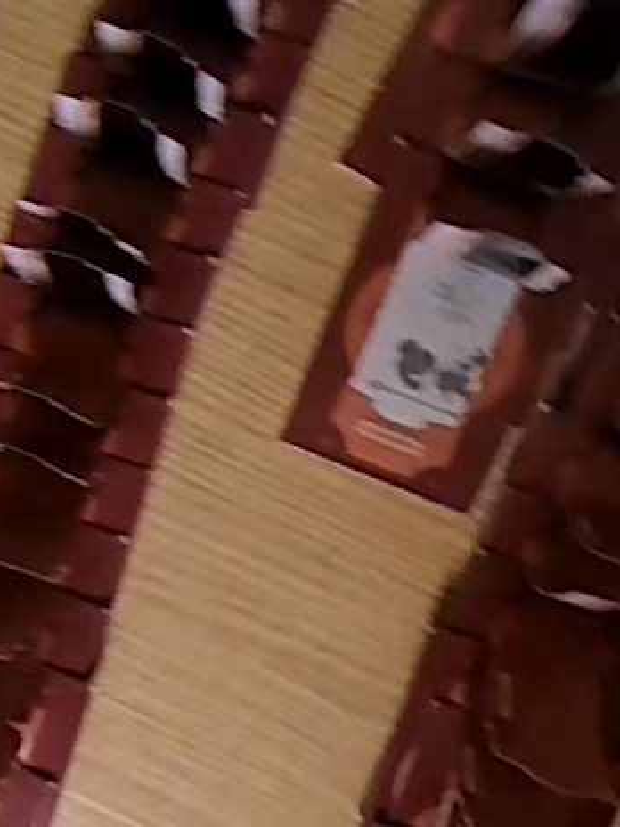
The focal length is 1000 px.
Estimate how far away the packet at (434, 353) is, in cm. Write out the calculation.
Edge pixels: (504, 193), (392, 484)
Actual size ~ 8.1 cm
Size in pixels = sqrt((504 - 392)**2 + (484 - 193)**2) = 312 px
Distance from the camera = focal length * actual size / size in pixels = 1000 * 8.1 / 312 = 26.0 cm
